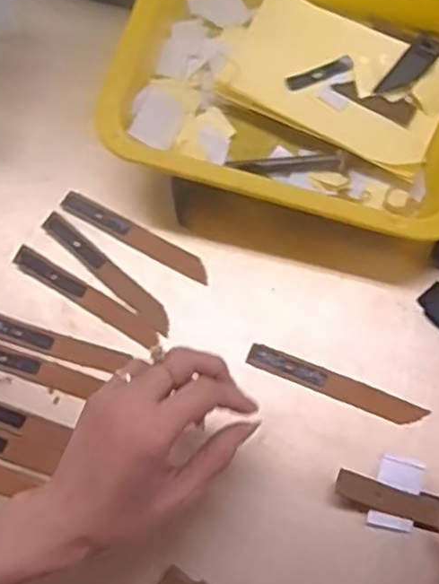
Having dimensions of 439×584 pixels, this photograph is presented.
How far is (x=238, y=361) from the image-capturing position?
0.455m

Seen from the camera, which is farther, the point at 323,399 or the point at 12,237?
the point at 12,237

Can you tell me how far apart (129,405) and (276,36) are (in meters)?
0.309

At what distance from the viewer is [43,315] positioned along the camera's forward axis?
47.7cm

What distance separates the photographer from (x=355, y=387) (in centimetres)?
44.3

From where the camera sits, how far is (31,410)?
0.452 meters

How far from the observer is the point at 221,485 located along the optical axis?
1.405 ft

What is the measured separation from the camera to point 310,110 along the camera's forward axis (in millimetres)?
483

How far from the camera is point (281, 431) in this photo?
0.436 metres

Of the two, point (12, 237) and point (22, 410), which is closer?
point (22, 410)

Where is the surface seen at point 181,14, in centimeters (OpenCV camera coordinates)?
(-2.7, -20.7, 50.8)

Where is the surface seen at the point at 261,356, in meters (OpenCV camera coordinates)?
(0.030, 0.046, 0.455)

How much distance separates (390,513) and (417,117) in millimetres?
282

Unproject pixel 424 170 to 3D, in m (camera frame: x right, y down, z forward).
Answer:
(0.146, -0.085, 0.470)

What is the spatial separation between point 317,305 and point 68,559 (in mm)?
232

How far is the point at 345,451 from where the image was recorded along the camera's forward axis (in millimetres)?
431

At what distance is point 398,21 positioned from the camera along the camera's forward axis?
1.641 feet

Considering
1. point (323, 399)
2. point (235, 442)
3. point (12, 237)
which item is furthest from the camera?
point (12, 237)

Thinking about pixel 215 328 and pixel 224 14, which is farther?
pixel 224 14

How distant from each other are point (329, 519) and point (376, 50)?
341mm

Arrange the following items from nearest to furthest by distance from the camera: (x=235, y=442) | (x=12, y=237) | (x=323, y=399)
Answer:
1. (x=235, y=442)
2. (x=323, y=399)
3. (x=12, y=237)

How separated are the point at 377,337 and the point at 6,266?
272 millimetres
